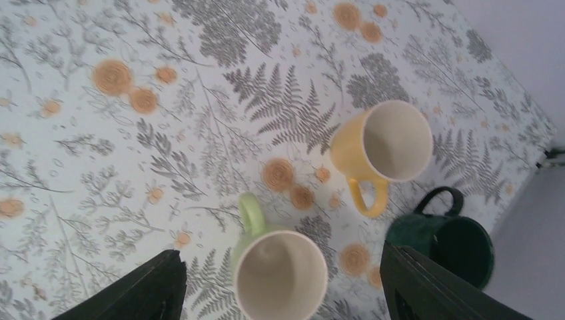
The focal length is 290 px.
Query: please estimate depth for the yellow cup at column 383, row 143
(Unit: centimeters) Tell me briefly.
Result: 35.0 centimeters, roughly.
Query: What is the depth value of the spot at column 350, row 290 in centimeters? Answer in a sentence.
Result: The spot at column 350, row 290 sits about 36.0 centimeters away.
Query: Work out how far the spot at column 246, row 273 is from the camera's viewpoint. (Unit: centimeters) Tell me briefly.
Result: About 31.4 centimeters.
Query: Does the pale green cup at column 276, row 270 sit beyond the 70 centimeters mark from the camera? (yes/no)
Result: No
